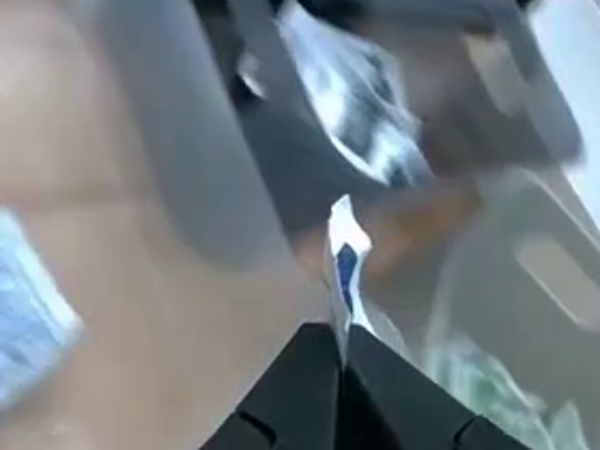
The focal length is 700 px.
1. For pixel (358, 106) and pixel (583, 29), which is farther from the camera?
pixel (583, 29)
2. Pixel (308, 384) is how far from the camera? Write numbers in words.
eight centimetres
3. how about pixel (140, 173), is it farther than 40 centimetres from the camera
no
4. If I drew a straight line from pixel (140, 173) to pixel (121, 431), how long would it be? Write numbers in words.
nine centimetres
